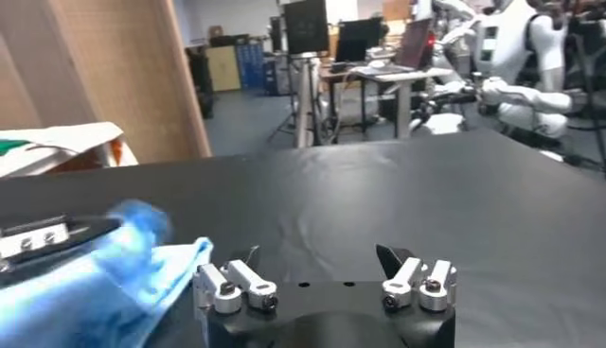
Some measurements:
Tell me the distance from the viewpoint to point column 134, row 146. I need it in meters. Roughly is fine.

1.90 meters.

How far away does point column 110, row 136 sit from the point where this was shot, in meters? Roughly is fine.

1.18 meters.

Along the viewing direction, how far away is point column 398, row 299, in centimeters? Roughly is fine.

14 centimeters.

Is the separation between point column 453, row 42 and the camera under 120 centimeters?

No.

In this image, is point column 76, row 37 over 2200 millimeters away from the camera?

No.

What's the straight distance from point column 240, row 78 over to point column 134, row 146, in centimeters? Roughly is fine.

498 centimeters.

